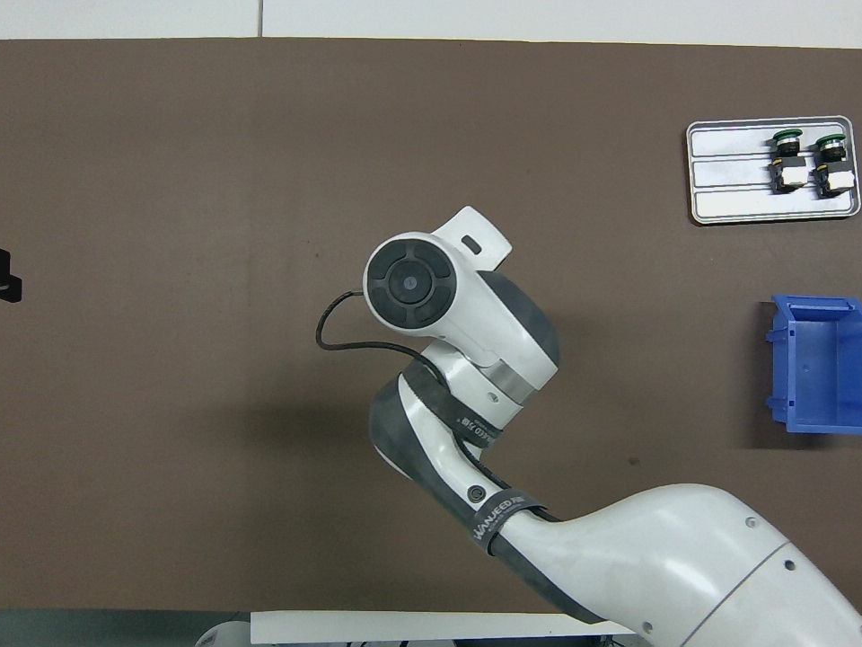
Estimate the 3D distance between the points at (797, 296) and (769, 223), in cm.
10.9
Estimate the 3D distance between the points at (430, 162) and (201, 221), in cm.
32.7
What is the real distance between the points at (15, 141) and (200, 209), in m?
0.293
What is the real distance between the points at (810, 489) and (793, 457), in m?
0.048
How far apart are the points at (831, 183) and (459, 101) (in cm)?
53.3
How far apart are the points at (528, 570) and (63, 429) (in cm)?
75.7
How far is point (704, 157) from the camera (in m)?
0.875
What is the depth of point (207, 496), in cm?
81.9
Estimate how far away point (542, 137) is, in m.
0.877
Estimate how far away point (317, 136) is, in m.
0.877
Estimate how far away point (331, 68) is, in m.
0.881
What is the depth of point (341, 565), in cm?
82.1
